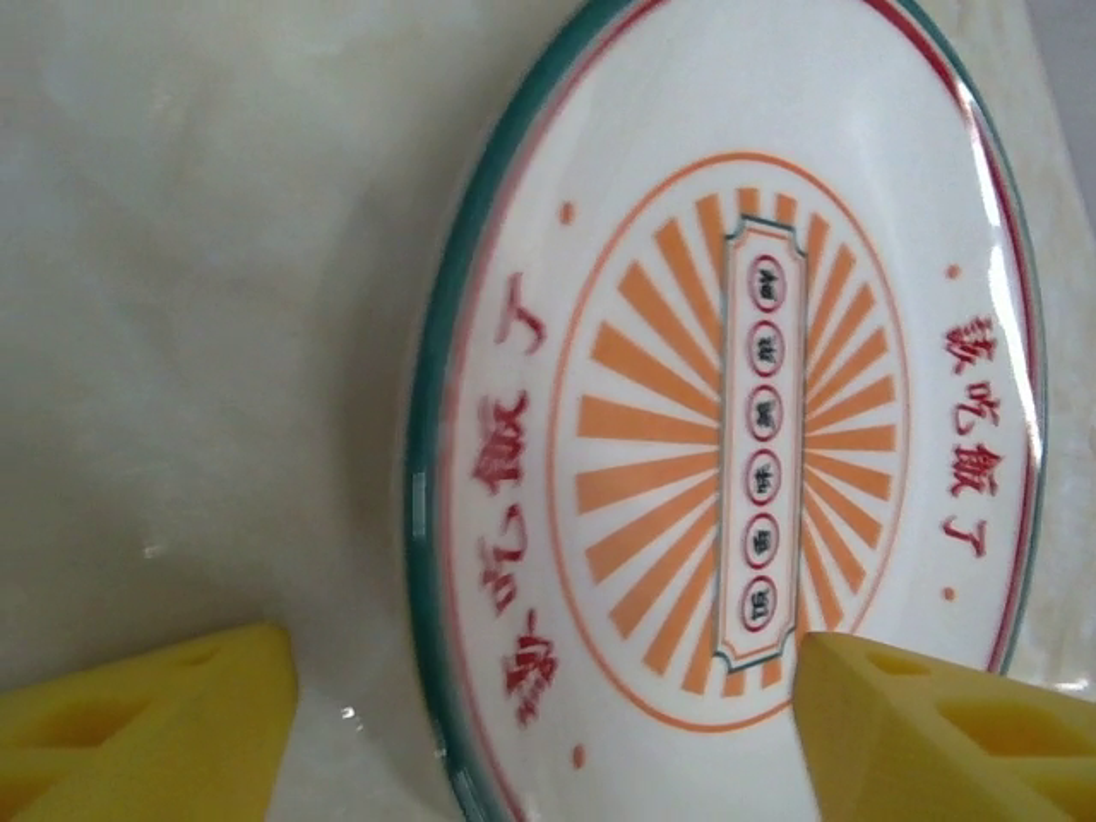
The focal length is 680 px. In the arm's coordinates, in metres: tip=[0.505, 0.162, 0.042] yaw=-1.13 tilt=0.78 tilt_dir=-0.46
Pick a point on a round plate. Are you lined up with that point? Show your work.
Round plate: at (725, 420)
Where the gripper would land if it went straight down: (463, 624)
Offset right in the picture: about 0.060 m
Offset up in the picture: about 0.034 m
Picture right, in the arm's axes = (cos(yaw), sin(yaw)) = (cos(-1.13), sin(-1.13)) = (0.427, -0.904)
Picture up, in the arm's axes = (-sin(yaw), cos(yaw)) = (0.904, 0.427)
Move = offset right * picture right + offset up * picture up = 0.060 * (0.427, -0.904) + 0.034 * (0.904, 0.427) = (0.056, -0.040) m
Target = tip + move = (0.505, 0.162) + (0.056, -0.040) = (0.561, 0.122) m
Distance to move = sqrt(0.056^2 + (-0.040)^2) = 0.069 m
Lined up (within 0.02 m)? 0.069 >= 0.02, so no
